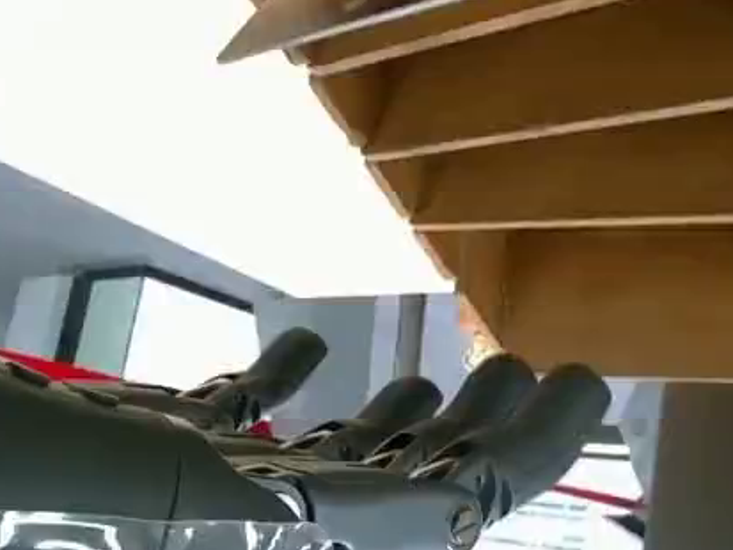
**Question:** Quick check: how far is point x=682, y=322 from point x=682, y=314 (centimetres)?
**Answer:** 0.2 cm

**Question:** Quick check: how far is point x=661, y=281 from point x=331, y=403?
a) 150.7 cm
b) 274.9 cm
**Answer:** a) 150.7 cm

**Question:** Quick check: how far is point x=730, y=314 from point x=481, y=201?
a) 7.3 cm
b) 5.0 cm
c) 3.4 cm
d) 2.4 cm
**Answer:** a) 7.3 cm

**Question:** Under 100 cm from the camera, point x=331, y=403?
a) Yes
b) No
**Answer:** b) No

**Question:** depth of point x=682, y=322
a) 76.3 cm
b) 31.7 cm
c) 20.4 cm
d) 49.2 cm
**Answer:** c) 20.4 cm

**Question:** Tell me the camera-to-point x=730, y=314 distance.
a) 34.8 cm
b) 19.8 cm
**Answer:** b) 19.8 cm

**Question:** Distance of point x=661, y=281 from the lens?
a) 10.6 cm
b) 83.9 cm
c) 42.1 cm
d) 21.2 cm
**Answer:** d) 21.2 cm

